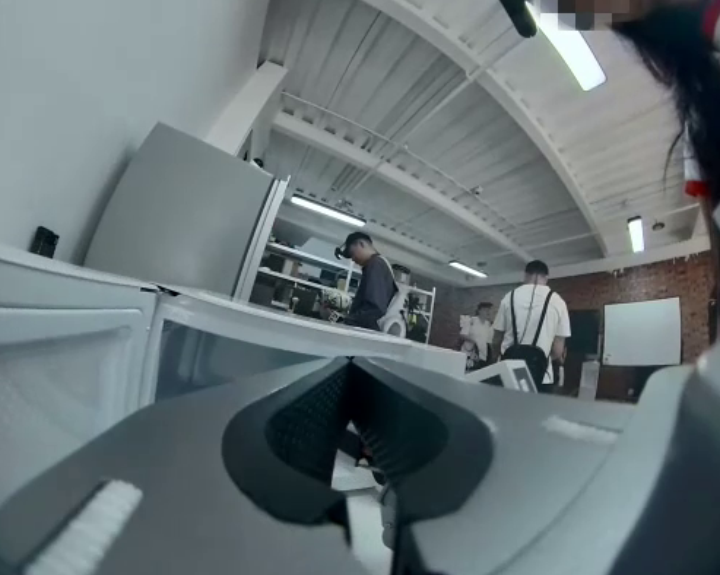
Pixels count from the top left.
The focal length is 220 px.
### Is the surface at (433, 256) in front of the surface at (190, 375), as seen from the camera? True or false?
False

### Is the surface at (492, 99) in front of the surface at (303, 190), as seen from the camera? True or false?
True

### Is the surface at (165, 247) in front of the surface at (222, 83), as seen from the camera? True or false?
True

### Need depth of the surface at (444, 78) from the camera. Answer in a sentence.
It's about 4.0 ft away.

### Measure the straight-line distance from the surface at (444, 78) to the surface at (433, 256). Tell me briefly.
Around 10.6 ft.

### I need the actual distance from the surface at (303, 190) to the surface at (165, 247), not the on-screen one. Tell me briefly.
Around 10.2 ft.

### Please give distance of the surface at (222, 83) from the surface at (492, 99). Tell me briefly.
Straight line: 6.6 ft.

